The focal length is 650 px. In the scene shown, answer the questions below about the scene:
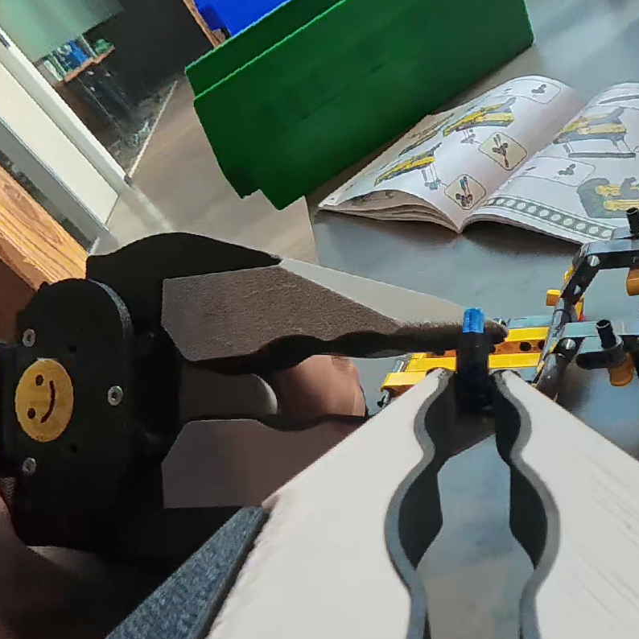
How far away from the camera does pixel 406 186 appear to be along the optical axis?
0.422 m

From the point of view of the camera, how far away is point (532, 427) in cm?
10.6

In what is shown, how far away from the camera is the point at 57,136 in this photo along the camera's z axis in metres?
5.344

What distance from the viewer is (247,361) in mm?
193

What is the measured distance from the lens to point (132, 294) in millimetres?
217

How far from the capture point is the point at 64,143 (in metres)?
5.329
